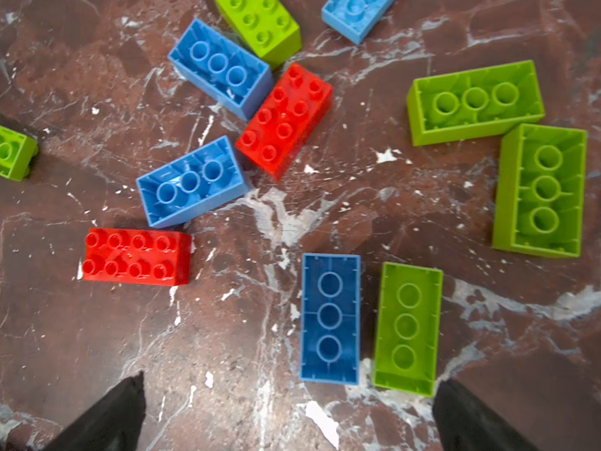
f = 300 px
you're the gripper. is the green brick at 473,103 less than 0.1 meters from your fingertips?
A) No
B) Yes
Answer: A
you're the gripper. is the blue brick at 329,351 less than 0.04 meters from your fingertips?
A) No
B) Yes
Answer: A
you're the gripper. is the blue lego at 195,184 less than 0.26 meters from your fingertips?
A) No
B) Yes
Answer: B
you're the gripper. is the green lego at 412,285 less than 0.19 meters from your fingertips?
A) No
B) Yes
Answer: B
